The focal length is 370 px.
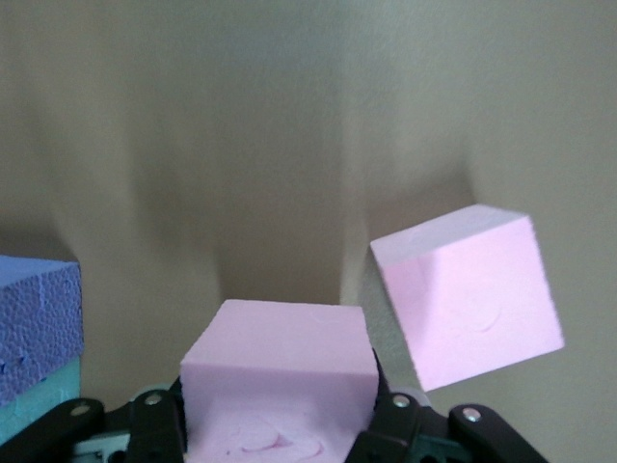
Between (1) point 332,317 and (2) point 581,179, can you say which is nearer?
(1) point 332,317

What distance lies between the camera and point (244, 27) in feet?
0.66

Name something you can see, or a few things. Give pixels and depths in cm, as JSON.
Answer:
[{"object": "pink block", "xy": [280, 370], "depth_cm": 11.2}]

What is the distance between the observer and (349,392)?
11.3cm

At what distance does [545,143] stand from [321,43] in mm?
132

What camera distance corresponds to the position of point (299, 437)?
116 mm

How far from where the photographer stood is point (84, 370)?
236mm

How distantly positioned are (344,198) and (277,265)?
0.182 ft

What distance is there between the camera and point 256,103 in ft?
0.68

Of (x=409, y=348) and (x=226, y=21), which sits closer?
(x=409, y=348)

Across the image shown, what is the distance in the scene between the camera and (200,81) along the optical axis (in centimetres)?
20.6

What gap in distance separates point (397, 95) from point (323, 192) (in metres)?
0.07

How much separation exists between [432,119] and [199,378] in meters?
0.17

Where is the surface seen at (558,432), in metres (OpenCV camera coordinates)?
(0.150, 0.120, 0.225)

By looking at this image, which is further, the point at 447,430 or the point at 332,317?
the point at 332,317

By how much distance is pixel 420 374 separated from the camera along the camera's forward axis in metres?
0.16

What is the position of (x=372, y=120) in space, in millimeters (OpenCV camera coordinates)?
(33, -63, 204)

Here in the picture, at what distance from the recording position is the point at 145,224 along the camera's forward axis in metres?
0.22
